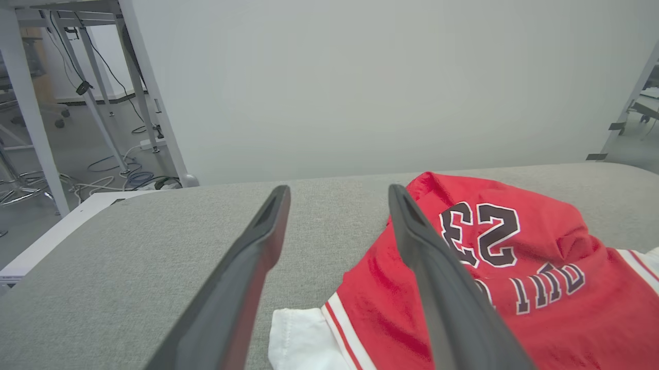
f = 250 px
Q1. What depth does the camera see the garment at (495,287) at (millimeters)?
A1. About 214 millimeters.

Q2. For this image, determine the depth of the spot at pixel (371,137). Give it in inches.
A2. It's roughly 25.9 inches from the lens.

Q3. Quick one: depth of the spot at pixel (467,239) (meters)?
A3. Somewhere near 0.282 meters.

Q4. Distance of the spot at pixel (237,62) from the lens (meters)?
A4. Estimated at 0.561 meters.

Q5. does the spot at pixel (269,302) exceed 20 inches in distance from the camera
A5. No

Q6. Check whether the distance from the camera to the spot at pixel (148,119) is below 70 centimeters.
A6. No

